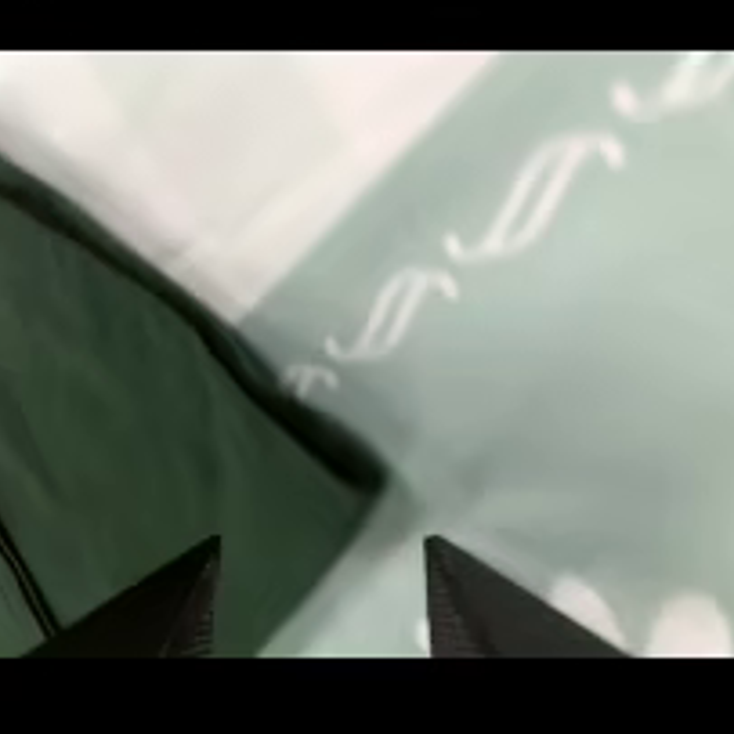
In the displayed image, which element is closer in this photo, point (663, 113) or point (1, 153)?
point (663, 113)

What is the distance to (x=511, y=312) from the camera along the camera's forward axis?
15.6cm

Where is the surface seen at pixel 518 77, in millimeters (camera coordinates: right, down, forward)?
(25, -47, 139)

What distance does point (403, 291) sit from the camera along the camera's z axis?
16.6 centimetres

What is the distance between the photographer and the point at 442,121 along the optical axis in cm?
14.8

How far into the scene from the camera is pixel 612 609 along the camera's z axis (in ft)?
0.558

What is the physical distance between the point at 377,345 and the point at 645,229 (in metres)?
0.059

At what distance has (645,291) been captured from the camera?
0.142 meters

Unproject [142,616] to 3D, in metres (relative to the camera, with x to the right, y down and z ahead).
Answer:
(-0.039, 0.044, 0.142)

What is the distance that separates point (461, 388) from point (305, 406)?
0.040 m

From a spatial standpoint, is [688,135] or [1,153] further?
[1,153]

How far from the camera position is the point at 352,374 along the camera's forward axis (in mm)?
181

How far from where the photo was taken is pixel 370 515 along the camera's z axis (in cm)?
19.1

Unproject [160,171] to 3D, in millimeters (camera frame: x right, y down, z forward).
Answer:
(-46, -44, 186)

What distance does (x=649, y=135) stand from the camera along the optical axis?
13.2 centimetres

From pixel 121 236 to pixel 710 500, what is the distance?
14.0 cm

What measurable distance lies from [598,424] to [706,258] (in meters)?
0.036

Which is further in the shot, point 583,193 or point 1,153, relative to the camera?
point 1,153

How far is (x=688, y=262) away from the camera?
0.137 meters

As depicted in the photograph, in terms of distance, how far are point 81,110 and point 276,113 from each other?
0.055 meters

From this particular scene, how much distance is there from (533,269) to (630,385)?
0.088 feet
